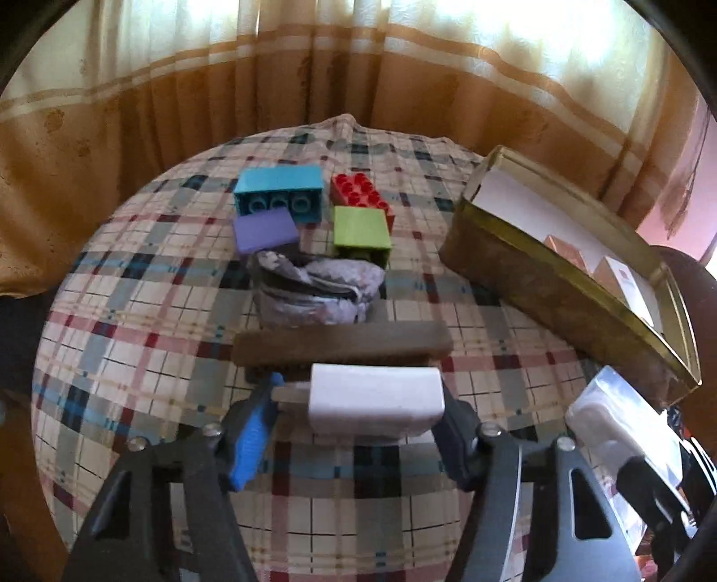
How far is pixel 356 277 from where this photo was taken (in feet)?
0.427

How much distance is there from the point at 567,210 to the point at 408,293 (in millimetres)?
266

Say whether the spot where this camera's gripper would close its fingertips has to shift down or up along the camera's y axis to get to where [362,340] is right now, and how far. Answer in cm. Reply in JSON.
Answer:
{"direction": "up", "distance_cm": 2.0}

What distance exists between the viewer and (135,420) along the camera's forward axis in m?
0.095

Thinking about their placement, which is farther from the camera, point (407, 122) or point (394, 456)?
point (407, 122)

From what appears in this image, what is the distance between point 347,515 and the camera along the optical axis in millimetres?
90

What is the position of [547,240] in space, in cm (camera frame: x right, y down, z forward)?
(17.1, -5.7, 18.8)

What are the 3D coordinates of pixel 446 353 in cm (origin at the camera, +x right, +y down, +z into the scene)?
(4.3, 2.1, 11.8)

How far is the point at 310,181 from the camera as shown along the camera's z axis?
181mm

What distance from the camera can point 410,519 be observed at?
9.1 centimetres

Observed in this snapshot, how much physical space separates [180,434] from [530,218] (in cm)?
33.3

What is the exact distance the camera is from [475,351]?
0.146m

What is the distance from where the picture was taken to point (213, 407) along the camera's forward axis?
112 millimetres

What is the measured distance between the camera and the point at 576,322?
0.140 m

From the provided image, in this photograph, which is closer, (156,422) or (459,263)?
(156,422)

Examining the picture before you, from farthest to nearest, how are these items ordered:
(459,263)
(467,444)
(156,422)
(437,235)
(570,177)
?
(570,177), (437,235), (459,263), (156,422), (467,444)

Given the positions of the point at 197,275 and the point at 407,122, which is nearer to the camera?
the point at 197,275

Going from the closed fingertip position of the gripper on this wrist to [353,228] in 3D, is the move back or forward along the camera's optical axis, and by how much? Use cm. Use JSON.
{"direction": "forward", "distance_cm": 2.1}

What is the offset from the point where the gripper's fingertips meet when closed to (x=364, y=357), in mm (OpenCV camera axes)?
(6, -14, -20)

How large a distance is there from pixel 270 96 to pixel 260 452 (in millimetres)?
690

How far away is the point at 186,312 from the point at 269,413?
8.7 centimetres

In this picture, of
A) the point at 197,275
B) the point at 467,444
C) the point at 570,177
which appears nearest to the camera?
the point at 467,444

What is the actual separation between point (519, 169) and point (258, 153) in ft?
1.001

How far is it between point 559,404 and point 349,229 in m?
0.169

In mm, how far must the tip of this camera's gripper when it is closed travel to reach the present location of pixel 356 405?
43

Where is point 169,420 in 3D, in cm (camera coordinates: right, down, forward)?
(-8.7, 5.5, 10.2)

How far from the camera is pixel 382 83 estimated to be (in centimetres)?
40.1
